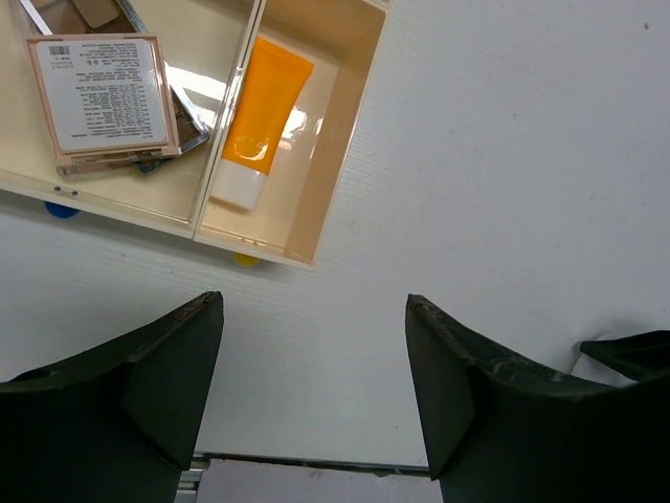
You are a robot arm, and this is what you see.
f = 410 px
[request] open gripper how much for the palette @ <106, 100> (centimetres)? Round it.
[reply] approx. 7 cm
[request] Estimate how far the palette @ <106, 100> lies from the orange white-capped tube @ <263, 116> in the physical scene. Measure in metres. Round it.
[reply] approx. 0.10 m
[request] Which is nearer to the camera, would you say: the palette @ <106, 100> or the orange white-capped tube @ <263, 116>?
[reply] the palette
